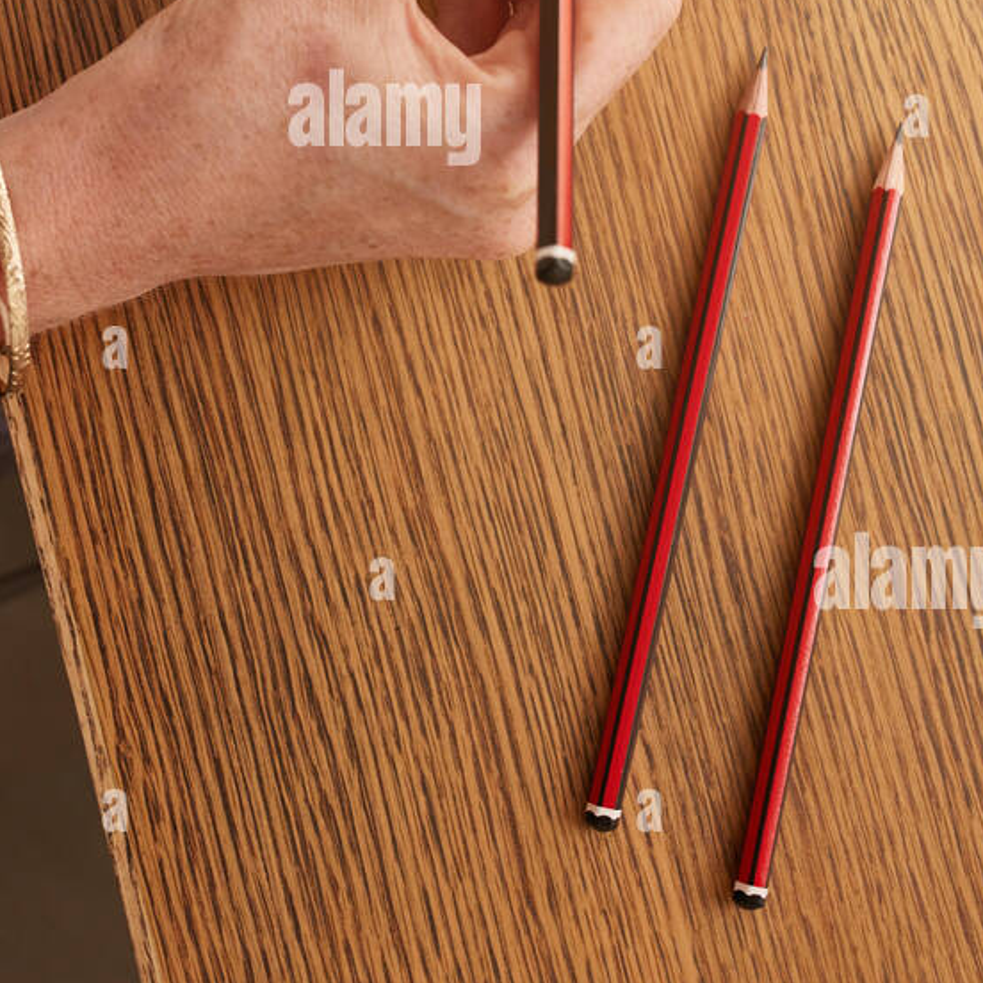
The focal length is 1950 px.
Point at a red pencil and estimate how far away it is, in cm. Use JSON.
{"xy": [823, 542], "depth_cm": 41.9}
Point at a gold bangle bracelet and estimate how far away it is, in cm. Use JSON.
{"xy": [2, 219], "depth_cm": 40.3}
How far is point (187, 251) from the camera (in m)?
0.41
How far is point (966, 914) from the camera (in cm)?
41.3
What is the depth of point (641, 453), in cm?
42.5
